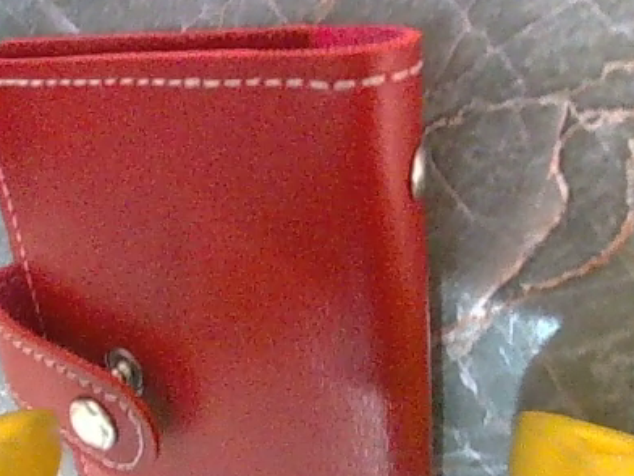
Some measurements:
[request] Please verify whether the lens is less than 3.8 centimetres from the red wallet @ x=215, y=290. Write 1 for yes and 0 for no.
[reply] 0
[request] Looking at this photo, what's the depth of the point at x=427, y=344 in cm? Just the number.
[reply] 8.9
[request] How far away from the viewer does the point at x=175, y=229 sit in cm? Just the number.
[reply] 8.8
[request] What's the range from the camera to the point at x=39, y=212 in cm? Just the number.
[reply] 10.0
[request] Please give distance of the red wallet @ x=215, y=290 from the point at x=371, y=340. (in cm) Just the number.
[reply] 2.3
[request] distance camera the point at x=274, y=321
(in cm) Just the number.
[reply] 8.8
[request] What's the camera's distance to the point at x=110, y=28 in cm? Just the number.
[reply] 9.4
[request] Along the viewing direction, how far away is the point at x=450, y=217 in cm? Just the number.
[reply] 8.8
